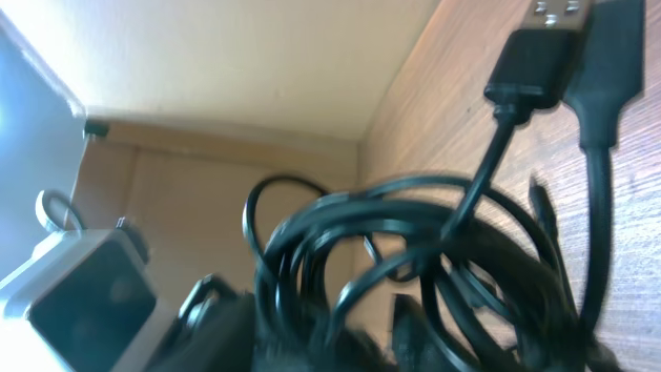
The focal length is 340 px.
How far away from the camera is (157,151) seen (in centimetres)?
93.4

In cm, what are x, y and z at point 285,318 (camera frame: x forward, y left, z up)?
(11.5, 1.5, -4.5)

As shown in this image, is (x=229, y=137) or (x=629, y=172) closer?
(x=629, y=172)

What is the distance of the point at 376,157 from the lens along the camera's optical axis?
2.554 feet

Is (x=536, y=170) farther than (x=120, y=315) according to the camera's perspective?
Yes

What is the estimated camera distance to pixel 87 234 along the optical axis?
129 millimetres

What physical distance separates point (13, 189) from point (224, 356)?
1.035m

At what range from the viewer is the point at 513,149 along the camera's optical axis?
318mm

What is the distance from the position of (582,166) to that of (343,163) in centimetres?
73.7

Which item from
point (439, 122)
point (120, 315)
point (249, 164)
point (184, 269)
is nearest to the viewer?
point (120, 315)

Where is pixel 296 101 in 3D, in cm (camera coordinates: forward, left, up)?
(82.0, 8.1, 20.4)

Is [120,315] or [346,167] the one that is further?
[346,167]

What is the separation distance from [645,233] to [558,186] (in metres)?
0.071

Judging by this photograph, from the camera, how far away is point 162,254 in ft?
2.848

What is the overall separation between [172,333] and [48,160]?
97.5cm

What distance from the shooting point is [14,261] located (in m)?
0.802

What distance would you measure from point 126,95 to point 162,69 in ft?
0.575

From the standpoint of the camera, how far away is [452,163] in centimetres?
43.0

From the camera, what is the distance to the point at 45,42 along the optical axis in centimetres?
69.1

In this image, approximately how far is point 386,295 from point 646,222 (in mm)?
461

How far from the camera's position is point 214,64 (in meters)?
0.717

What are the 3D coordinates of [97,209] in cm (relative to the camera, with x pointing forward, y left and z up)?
(88.7, 61.5, -6.2)

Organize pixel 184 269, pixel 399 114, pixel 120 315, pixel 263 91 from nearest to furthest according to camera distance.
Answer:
pixel 120 315
pixel 399 114
pixel 263 91
pixel 184 269
